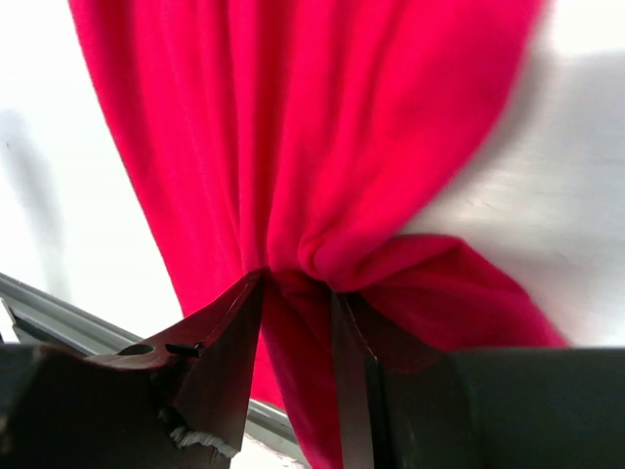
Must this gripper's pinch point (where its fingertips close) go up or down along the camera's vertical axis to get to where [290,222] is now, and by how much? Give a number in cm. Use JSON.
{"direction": "up", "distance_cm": 2.3}

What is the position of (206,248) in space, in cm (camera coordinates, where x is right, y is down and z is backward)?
(-4.6, 0.4, -16.7)

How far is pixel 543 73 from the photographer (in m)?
0.088

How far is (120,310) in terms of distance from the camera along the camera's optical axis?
0.876ft

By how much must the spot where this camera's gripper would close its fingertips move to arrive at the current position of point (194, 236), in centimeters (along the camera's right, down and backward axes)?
(-4.5, -1.8, -1.8)

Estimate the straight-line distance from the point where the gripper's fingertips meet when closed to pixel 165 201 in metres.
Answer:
0.070

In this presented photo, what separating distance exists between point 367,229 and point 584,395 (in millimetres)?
85

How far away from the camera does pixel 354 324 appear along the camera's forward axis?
9.3 cm

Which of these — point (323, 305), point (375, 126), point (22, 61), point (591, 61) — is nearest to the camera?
point (591, 61)

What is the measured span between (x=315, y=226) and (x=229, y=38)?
66mm

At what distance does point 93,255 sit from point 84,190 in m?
0.052

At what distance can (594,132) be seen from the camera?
88 mm

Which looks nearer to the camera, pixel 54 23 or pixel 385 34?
pixel 385 34

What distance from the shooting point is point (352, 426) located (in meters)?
0.085

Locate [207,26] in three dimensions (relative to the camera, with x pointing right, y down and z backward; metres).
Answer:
(-0.034, -0.068, -0.121)

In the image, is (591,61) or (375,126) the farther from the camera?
(375,126)

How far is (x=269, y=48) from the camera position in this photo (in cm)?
11.4

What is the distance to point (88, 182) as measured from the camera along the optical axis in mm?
218

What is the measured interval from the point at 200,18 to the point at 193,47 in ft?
0.036

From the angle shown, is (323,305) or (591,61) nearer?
(591,61)

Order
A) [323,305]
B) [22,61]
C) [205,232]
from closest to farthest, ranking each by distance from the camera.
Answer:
[323,305], [205,232], [22,61]

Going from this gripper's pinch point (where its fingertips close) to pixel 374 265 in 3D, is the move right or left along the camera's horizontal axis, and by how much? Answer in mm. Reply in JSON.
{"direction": "right", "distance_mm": 26}

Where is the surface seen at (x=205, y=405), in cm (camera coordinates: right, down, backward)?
(-2.1, 3.2, -7.3)

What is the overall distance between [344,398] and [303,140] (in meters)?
0.076

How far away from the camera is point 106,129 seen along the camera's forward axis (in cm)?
18.7

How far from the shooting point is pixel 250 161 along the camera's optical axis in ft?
0.420

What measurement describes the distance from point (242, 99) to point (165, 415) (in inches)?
3.84
